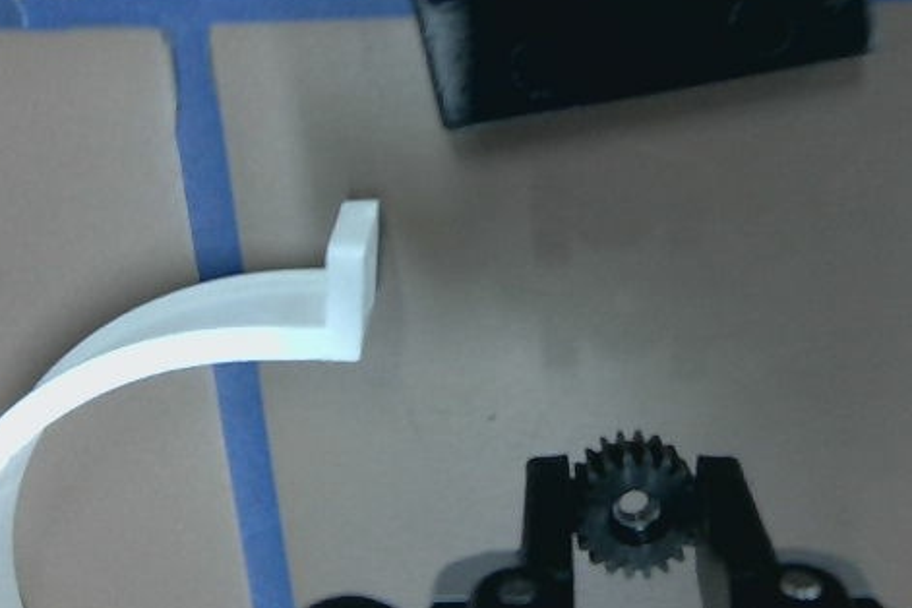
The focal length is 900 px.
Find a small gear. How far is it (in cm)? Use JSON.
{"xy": [638, 521], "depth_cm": 14.8}
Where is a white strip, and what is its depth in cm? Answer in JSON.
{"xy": [306, 314], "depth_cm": 17.0}
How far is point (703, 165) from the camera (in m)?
0.185
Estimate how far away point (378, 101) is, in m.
0.176
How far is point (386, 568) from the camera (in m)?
0.209
